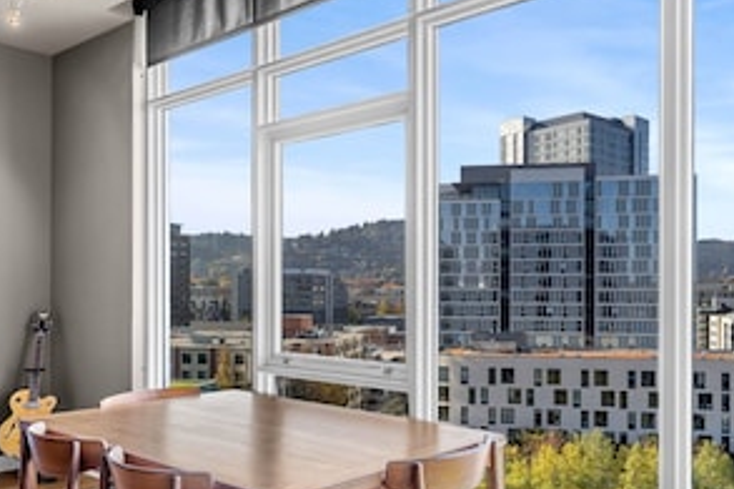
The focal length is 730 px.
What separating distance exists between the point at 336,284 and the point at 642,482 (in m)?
1.79

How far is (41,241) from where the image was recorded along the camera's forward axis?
5445mm

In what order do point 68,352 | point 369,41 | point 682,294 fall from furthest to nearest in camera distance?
point 68,352 > point 369,41 > point 682,294

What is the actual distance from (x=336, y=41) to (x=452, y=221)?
1144 mm

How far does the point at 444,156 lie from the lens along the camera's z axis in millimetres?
3127

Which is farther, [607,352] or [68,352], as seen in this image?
[68,352]

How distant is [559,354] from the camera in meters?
2.69

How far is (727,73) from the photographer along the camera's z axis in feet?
7.54

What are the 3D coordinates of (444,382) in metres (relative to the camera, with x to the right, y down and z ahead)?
(0.34, 0.60, 3.06)

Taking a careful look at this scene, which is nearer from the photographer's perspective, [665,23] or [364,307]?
[665,23]

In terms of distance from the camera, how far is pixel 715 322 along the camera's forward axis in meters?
2.28

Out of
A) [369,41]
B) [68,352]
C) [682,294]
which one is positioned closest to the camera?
[682,294]

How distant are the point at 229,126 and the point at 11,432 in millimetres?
2501

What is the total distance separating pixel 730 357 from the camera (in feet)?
7.38

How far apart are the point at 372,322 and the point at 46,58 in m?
3.52

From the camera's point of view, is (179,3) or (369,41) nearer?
(369,41)

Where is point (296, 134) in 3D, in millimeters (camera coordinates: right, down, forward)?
(-341, -557, 3860)

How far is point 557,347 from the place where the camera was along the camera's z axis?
270 centimetres

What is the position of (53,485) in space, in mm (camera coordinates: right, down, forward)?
(-2019, 1587, 4884)

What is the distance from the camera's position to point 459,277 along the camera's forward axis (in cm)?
304

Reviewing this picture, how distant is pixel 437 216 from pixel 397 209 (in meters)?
0.29

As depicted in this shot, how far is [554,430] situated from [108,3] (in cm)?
365

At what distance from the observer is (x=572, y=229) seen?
2.68 meters
